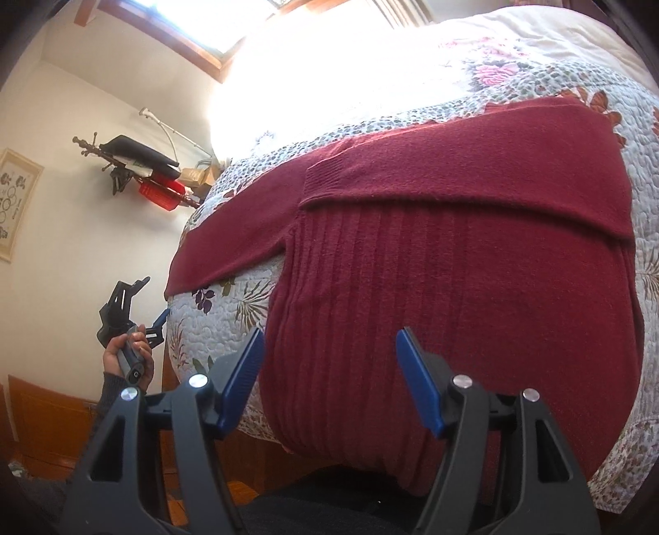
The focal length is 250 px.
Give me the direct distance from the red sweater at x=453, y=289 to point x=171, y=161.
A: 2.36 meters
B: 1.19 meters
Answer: A
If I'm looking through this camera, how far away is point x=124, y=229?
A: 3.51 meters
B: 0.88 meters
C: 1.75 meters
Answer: C
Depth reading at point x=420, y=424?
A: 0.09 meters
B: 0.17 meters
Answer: B
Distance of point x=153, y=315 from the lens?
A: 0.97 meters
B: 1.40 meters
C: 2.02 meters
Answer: C
